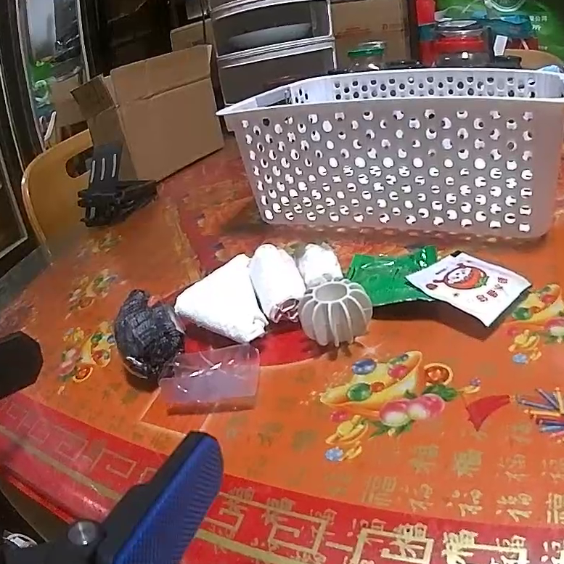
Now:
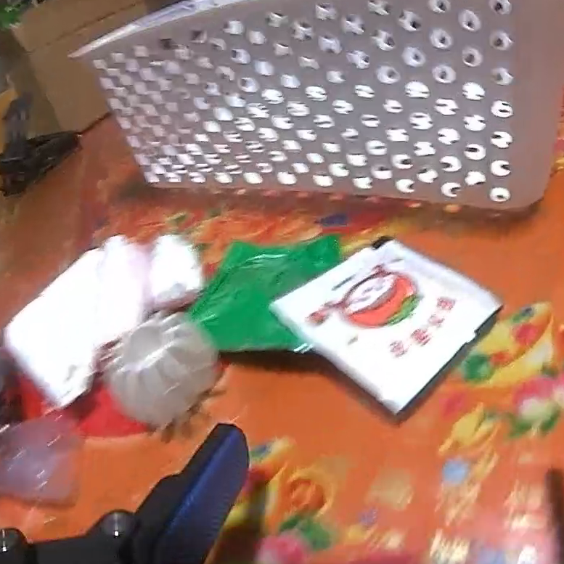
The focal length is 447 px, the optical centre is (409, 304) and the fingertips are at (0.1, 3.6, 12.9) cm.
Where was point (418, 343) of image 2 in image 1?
[492, 296]
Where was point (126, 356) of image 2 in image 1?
[319, 298]
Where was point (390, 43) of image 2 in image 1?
[464, 135]
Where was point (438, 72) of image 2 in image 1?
[491, 153]
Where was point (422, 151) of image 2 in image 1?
[478, 201]
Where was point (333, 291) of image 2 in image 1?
[436, 275]
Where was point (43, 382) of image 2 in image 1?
[224, 329]
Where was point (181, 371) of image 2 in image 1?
[359, 308]
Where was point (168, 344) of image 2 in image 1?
[349, 291]
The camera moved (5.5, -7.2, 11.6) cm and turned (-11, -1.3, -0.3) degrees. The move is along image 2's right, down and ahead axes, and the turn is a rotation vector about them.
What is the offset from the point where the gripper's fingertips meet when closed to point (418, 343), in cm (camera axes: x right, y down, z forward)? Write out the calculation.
Match in image 1: (492, 296)
Lens distortion: small
With the camera's turn undone = (492, 296) rotated by (11, 1.3, 0.3) degrees = (505, 209)
Shift in y = 209 - 343 = -134 px
Pixels from centre = 209 - 304 = -95 px
Depth = (focal length * move down - pixels from centre * move ahead) / shift = (447 * (-7.2) - (-95) * 11.6) / (-134) = (-3218.4 - (-1102)) / (-134) = -2116.4 / (-134) = 15.8 cm
Right of the camera = (x - centre x) * depth / focal length = (418 - 409) * 15.8 / 447 = 0.3 cm
Down from the camera = (y - centre y) * depth / focal length = (343 - 304) * 15.8 / 447 = 1.4 cm
From the fingertips = (right, down, depth) - fingertips = (0.3, 1.4, 15.8) - (0.1, 3.6, 12.9) = (0.2, -2.2, 2.9) cm
Would the fingertips close on that exact spot? no
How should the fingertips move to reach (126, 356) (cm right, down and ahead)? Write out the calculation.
Match in image 1: (319, 298)
Lens distortion: too large to triangulate
Depth ≈ 13.7 cm
Right of the camera ≈ -10.2 cm
Down from the camera ≈ 1.9 cm
From the fingertips = (right, down, depth) - fingertips = (-10.2, 1.9, 13.7) - (0.1, 3.6, 12.9) = (-10.3, -1.7, 0.8) cm
Would the fingertips close on that exact spot? no
